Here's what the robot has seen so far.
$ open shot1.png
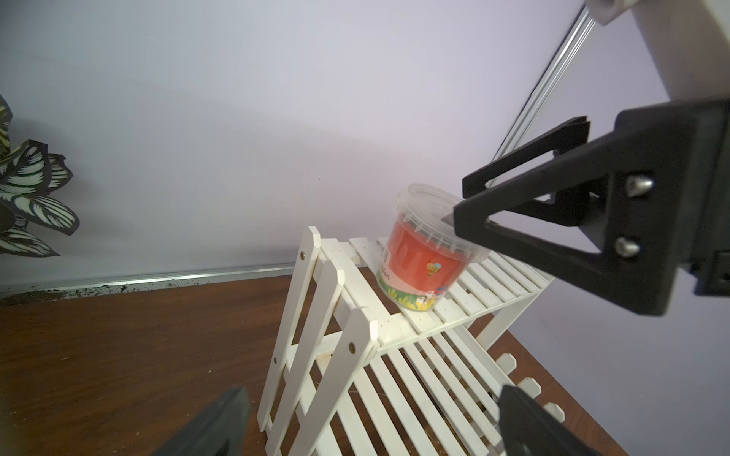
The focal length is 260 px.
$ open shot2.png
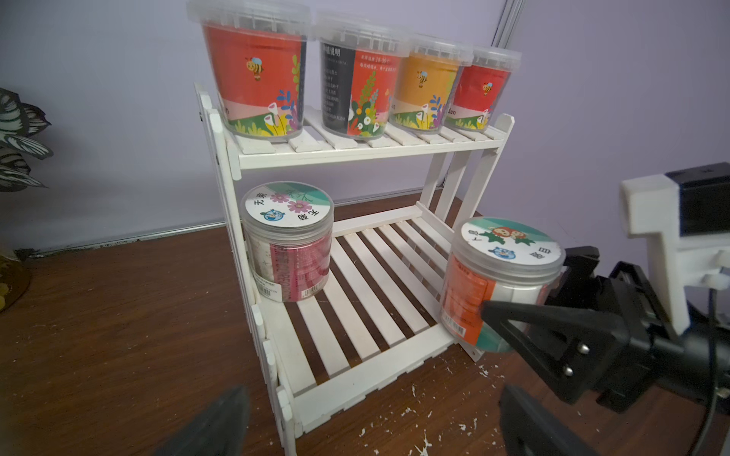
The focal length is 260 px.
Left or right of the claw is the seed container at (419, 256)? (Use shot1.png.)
Right.
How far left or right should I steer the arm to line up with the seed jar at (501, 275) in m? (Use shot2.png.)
Right by 0.101 m.
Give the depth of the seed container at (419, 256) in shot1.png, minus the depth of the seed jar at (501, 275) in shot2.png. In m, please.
-0.042 m.
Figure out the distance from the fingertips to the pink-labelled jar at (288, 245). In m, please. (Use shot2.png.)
About 0.150 m.
